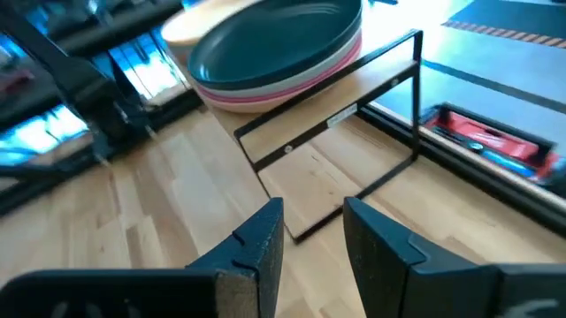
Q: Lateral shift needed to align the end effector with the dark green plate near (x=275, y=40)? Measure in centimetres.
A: 2.6 cm to the left.
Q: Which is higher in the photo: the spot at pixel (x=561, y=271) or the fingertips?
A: The fingertips.
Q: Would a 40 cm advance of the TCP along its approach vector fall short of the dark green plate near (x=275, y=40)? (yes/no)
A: No.
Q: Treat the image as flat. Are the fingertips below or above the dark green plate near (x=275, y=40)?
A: Below.
